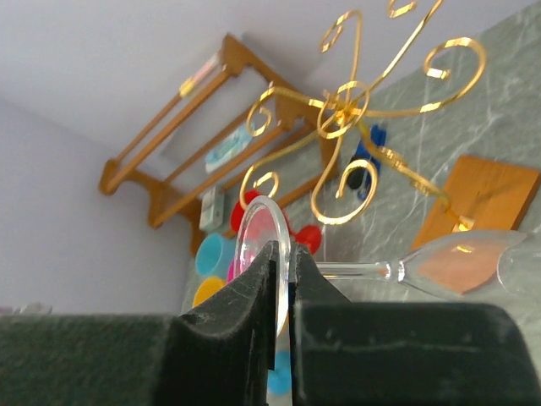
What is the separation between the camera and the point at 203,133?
951mm

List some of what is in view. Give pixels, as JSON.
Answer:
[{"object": "stem", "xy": [359, 271]}]

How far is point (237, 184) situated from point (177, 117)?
33.4 centimetres

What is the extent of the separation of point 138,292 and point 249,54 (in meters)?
0.654

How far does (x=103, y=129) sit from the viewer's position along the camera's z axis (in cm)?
98.7

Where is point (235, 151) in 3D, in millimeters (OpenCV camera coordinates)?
(-74, -111, 803)

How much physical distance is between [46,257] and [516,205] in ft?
3.037

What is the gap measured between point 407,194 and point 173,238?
717 millimetres

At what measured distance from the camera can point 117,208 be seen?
3.322 ft

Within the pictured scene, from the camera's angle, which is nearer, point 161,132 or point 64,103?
point 161,132

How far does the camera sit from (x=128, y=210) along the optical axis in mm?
1034

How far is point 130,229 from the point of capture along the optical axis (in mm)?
1018

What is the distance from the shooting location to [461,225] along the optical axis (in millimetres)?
506

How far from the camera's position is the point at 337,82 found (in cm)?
78.4

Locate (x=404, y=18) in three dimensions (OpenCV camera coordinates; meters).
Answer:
(0.243, -0.335, 0.641)

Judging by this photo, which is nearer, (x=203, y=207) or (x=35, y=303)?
(x=35, y=303)

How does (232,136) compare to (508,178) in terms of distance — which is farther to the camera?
(232,136)

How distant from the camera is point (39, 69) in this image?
83.1 cm
